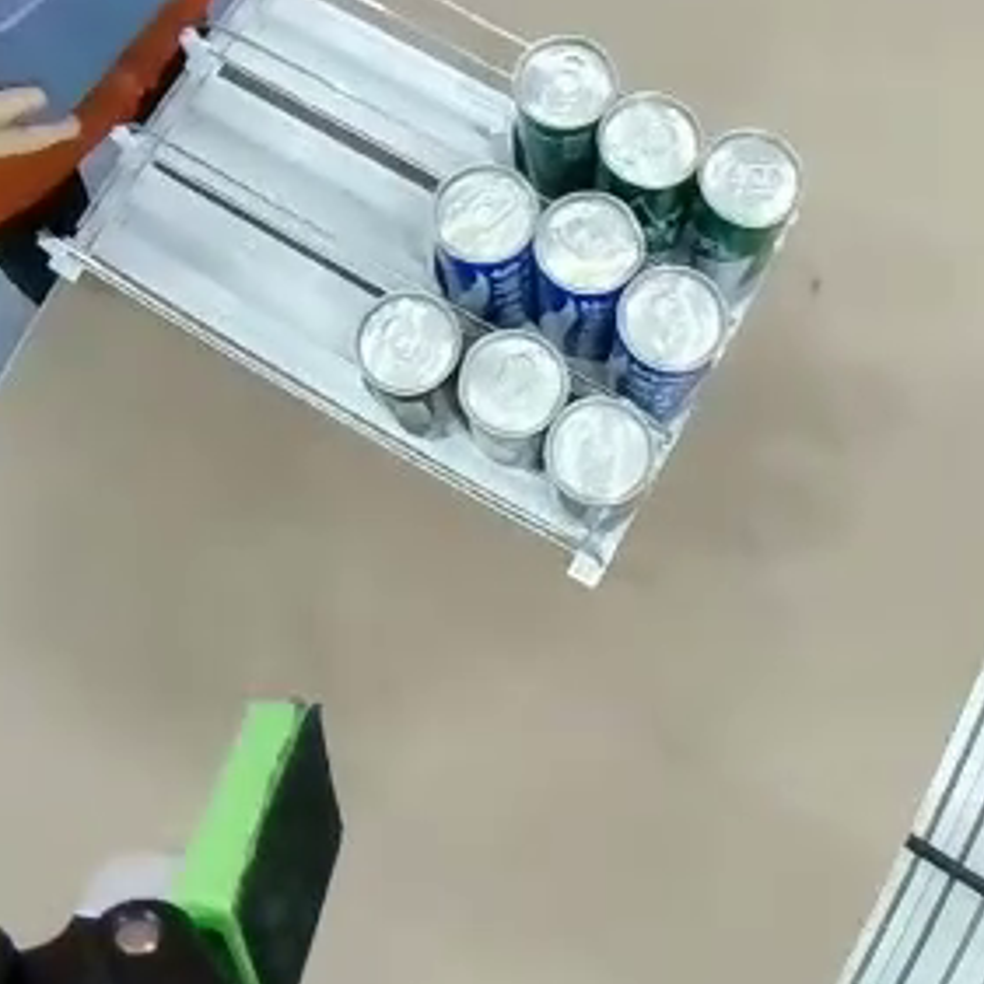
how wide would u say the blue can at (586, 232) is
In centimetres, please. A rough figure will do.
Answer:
about 4 centimetres
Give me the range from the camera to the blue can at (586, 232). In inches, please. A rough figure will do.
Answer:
about 23 inches
